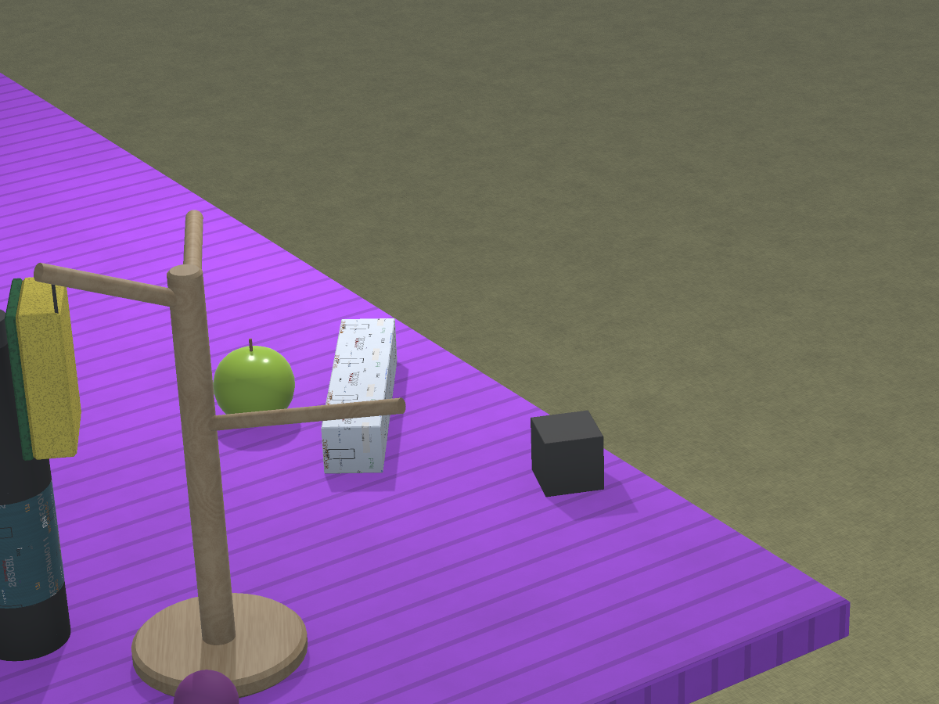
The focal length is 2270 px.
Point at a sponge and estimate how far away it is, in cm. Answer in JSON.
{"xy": [43, 370], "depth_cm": 132.3}
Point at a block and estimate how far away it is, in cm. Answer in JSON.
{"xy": [567, 453], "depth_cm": 163.3}
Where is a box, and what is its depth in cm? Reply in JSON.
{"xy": [358, 382], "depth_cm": 173.9}
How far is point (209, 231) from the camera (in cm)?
213.3
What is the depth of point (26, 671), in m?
1.459
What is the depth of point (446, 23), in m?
5.815
